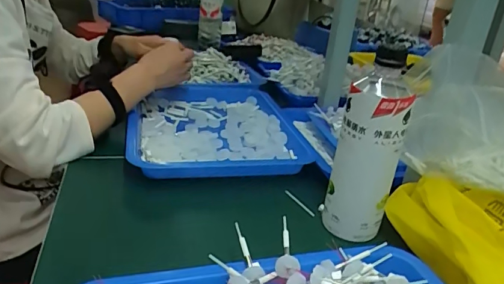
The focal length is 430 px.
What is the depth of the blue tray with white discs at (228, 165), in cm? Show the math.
Opposite edges: (124, 156), (313, 151)
Actual size: about 31.1 cm
Size in pixels = sqrt((313 - 124)^2 + (156 - 151)^2) = 189 px
Depth = focal length * actual size / size in pixels = 430 * 31.1 / 189 = 70.8 cm
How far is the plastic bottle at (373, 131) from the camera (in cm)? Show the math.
Opposite edges: (394, 46), (343, 239)
Actual size: about 21.8 cm
Size in pixels = sqrt((394 - 343)^2 + (239 - 46)^2) = 200 px
Depth = focal length * actual size / size in pixels = 430 * 21.8 / 200 = 46.9 cm
